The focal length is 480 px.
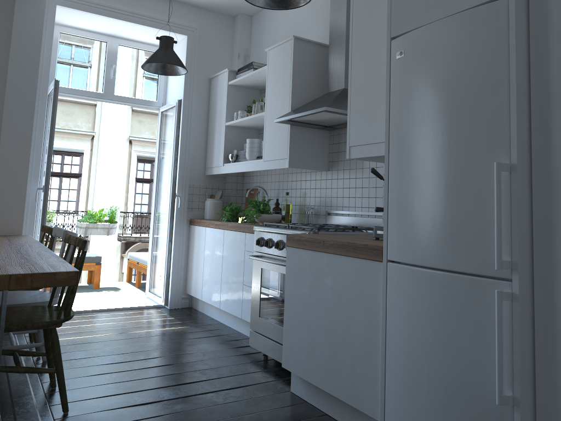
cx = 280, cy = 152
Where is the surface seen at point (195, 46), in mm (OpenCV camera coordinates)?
(-891, -1115, 5048)

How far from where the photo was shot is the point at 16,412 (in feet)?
7.52

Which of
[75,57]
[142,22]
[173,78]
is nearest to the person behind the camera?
[142,22]

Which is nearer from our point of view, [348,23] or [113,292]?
[348,23]

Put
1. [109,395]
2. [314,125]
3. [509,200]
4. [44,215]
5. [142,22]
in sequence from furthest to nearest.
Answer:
[142,22] → [44,215] → [314,125] → [109,395] → [509,200]

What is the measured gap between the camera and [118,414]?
233 centimetres

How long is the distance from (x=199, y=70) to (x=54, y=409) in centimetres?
345

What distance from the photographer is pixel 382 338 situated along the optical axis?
207 centimetres

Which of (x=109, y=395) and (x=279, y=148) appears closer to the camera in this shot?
(x=109, y=395)

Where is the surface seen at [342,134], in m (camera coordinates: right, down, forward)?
(0.48, -0.15, 3.77)

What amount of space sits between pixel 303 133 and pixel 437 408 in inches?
91.1

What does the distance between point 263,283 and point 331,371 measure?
1050mm

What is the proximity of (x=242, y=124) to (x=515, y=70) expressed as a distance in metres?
3.17

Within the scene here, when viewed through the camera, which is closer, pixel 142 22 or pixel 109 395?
pixel 109 395

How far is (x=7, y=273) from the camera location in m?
1.96

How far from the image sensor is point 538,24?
169 centimetres

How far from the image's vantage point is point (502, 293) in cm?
159

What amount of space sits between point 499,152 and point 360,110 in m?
1.20

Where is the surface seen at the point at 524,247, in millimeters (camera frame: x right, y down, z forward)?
(817, 316, 1615)

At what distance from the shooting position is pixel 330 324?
2.38 m

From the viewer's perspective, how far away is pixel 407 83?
2.07 metres

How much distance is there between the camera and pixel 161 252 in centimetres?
1380

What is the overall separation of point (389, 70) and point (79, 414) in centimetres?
219
